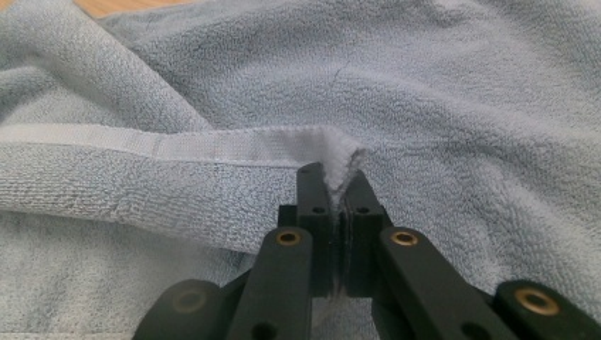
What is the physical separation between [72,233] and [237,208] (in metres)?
0.089

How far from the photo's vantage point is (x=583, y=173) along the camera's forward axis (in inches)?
5.36

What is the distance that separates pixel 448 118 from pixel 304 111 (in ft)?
0.247

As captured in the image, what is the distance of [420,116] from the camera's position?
0.160 metres

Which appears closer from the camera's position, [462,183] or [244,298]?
[244,298]

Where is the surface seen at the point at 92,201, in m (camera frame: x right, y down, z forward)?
(-0.082, 0.013, 0.120)

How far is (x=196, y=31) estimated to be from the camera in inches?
7.50

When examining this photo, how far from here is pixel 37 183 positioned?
127mm

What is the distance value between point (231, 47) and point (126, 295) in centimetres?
14.5

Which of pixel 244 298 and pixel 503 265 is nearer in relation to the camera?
pixel 244 298

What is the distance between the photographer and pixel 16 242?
14.9cm

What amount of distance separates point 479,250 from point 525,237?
1.9 cm

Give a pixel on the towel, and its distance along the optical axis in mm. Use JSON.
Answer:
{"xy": [330, 163], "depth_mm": 113}

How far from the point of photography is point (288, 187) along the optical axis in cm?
12.3

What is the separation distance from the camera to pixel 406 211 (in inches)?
5.59

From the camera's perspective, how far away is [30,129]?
0.159m

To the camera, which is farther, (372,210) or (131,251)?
(131,251)

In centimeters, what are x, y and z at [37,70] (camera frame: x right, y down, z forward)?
(-16.3, -6.2, 19.0)
